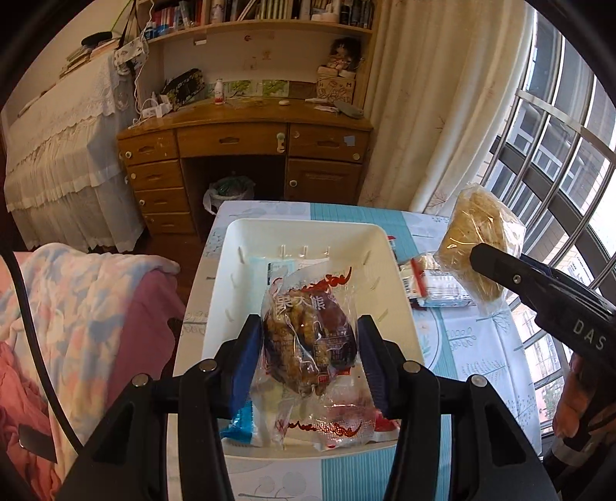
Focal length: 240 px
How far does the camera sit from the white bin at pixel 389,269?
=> Around 33.8 centimetres.
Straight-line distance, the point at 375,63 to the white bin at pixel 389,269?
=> Around 97.6 centimetres.
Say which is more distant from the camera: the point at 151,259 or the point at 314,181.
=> The point at 314,181.
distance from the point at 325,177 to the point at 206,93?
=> Around 95.0 centimetres.
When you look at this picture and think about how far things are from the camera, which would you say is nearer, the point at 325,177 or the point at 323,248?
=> The point at 323,248.
